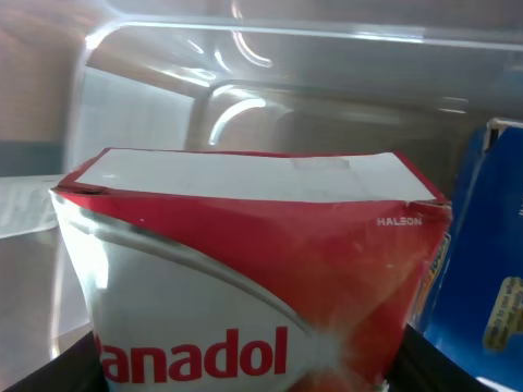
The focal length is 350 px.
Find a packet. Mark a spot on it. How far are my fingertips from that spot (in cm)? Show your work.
Where the fingertips would meet: at (255, 324), depth ≈ 9.5 cm
Packet: at (251, 256), depth ≈ 6.0 cm
Ahead = object depth - fingertip depth = 6.0 - 9.5 = -3.5 cm
Right of the fingertips ≈ -0.1 cm
Down from the fingertips ≈ -2.4 cm
Straight-line distance = √(ahead² + right² + down²) = √((-3.5)² + (-0.1)² + (-2.4)²) = 4.2 cm
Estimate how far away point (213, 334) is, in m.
0.06
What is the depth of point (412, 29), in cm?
12.5
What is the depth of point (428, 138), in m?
0.13
